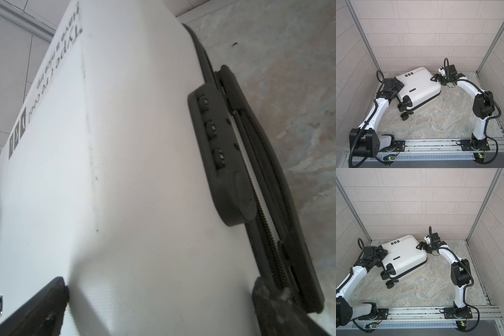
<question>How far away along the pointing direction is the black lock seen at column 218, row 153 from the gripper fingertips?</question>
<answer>3.3 centimeters</answer>
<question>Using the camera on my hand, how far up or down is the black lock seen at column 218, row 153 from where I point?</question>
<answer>up by 5.5 centimeters</answer>
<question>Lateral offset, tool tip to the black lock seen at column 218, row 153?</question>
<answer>right by 3.5 centimeters</answer>
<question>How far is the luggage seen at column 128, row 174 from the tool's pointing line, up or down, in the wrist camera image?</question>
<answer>up by 4.8 centimeters</answer>
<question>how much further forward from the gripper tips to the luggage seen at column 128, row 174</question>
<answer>2.3 centimeters</answer>
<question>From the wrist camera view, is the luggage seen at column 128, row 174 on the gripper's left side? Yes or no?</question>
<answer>yes</answer>
